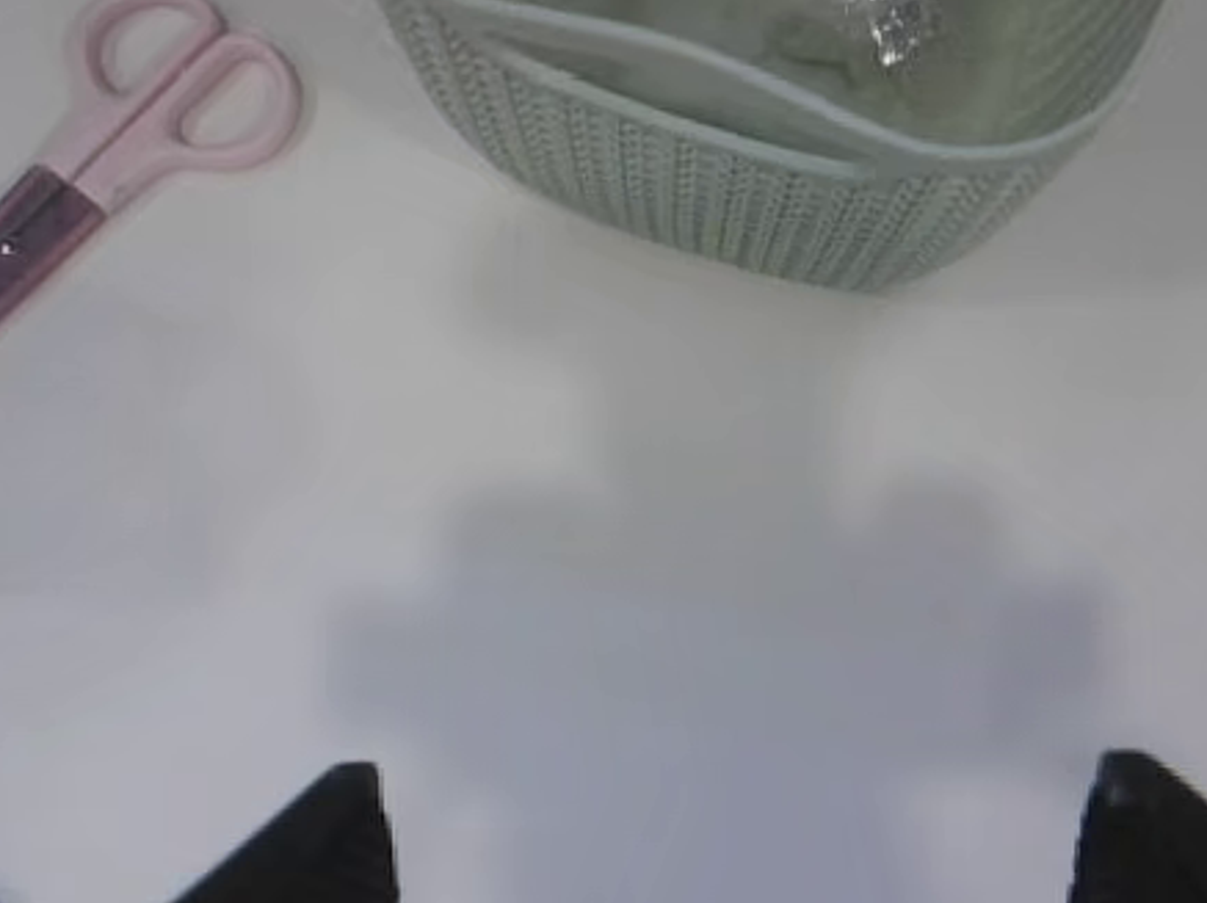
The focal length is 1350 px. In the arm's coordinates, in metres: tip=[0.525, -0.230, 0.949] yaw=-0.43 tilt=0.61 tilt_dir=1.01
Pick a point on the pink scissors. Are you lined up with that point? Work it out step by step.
Pink scissors: at (120, 136)
Where the gripper would land if lowered vertically: (642, 773)
Gap right in the image: about -0.116 m
Gap up in the image: about 0.139 m
Image right, in the arm's axes = (cos(yaw), sin(yaw)) = (cos(-0.43), sin(-0.43)) = (0.909, -0.417)
Image up, in the arm's axes = (-sin(yaw), cos(yaw)) = (0.417, 0.909)
Move = gap right * image right + gap up * image up = -0.116 * (0.909, -0.417) + 0.139 * (0.417, 0.909) = (-0.047, 0.175) m
Goal = tip + move = (0.525, -0.230) + (-0.047, 0.175) = (0.478, -0.055) m
Distance to move = sqrt((-0.047)^2 + 0.175^2) = 0.181 m
Lined up (within 0.02 m)? 0.181 >= 0.02, so no
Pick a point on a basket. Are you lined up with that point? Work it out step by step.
Basket: at (807, 191)
Where the gripper would land if lowered vertically: (642, 773)
Gap right in the image: about 0.027 m
Gap up in the image: about 0.105 m
Image right, in the arm's axes = (cos(yaw), sin(yaw)) = (cos(-0.43), sin(-0.43)) = (0.909, -0.417)
Image up, in the arm's axes = (-sin(yaw), cos(yaw)) = (0.417, 0.909)
Move = gap right * image right + gap up * image up = 0.027 * (0.909, -0.417) + 0.105 * (0.417, 0.909) = (0.068, 0.084) m
Goal = tip + move = (0.525, -0.230) + (0.068, 0.084) = (0.593, -0.146) m
Distance to move = sqrt(0.068^2 + 0.084^2) = 0.108 m
Lined up (within 0.02 m)? 0.108 >= 0.02, so no
